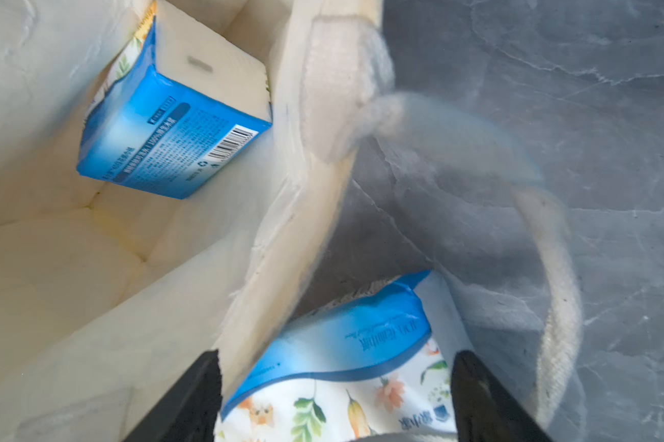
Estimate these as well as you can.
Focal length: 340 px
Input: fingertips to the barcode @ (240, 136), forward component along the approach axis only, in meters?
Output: 0.168 m
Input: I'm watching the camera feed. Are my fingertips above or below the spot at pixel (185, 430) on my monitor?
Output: above
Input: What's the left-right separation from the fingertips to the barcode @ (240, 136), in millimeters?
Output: left: 71 mm
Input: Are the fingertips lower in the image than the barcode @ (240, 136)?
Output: yes
